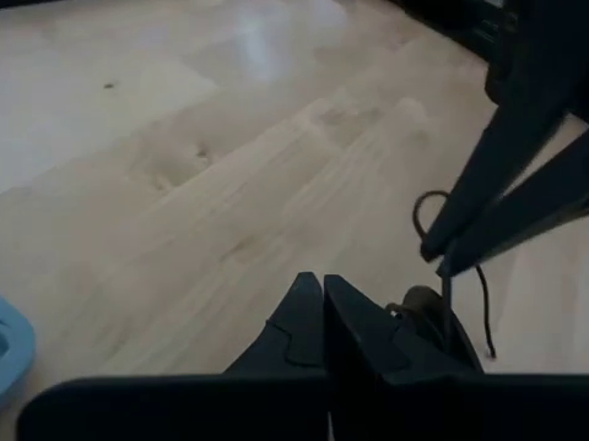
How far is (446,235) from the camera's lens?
10.6 centimetres

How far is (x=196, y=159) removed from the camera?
0.216m

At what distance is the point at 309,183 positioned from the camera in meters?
0.235

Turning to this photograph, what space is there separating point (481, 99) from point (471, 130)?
7.4 cm

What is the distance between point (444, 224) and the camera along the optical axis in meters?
0.107

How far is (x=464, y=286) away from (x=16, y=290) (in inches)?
8.44

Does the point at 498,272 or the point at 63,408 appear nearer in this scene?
the point at 63,408

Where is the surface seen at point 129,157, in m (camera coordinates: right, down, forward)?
(-0.084, -0.032, 0.201)

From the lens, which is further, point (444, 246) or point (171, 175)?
point (171, 175)

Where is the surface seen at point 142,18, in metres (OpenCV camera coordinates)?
(-0.111, -0.147, 0.287)

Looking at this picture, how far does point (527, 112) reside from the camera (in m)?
0.104

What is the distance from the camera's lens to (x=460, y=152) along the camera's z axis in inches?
12.57

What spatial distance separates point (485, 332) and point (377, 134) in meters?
0.155

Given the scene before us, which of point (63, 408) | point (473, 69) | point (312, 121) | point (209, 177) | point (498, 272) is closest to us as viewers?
point (63, 408)

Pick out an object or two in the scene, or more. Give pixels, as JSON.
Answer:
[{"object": "thin black cord", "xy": [486, 309]}]

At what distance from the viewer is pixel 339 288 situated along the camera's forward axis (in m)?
0.094

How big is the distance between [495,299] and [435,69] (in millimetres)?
276

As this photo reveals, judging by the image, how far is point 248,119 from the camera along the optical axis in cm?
25.4
